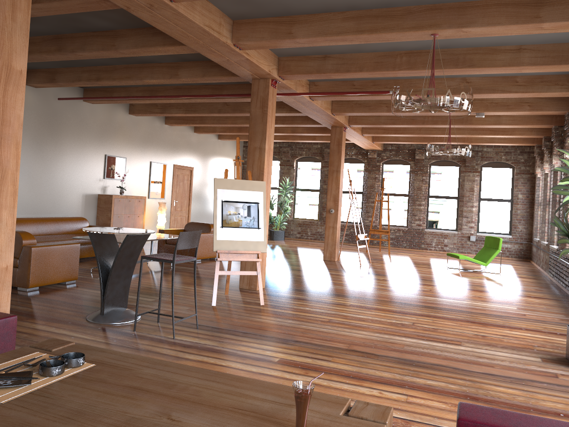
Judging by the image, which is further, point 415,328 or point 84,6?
point 415,328

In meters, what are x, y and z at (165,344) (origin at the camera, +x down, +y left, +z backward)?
(1.36, 1.05, -4.33)

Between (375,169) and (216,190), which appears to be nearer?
(216,190)

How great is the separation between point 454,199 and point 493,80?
26.7 feet

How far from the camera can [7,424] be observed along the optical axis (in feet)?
5.28

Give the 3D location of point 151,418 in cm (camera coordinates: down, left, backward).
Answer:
(79, 46, -171)

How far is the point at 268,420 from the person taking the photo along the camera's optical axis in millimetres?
1754

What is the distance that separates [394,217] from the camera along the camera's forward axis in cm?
1570

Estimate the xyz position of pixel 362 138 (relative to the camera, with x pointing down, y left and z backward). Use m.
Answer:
(-1.39, -2.08, -13.12)

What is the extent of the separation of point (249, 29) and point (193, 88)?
12.7 feet

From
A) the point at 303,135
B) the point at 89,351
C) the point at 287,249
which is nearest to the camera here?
the point at 89,351

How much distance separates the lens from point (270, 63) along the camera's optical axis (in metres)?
6.85

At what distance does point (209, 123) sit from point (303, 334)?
8466mm

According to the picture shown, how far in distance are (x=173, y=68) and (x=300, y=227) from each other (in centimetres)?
971

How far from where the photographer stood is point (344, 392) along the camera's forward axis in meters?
3.49

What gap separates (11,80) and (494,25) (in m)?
4.18

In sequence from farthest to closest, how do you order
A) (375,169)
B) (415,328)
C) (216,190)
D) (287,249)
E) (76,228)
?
(375,169)
(287,249)
(76,228)
(216,190)
(415,328)

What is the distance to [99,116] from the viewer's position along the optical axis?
1071cm

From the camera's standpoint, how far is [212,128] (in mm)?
14135

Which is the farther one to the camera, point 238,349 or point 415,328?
point 415,328

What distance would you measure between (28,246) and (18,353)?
14.1 feet

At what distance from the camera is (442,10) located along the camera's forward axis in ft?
16.1

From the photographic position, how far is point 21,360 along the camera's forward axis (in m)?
2.19
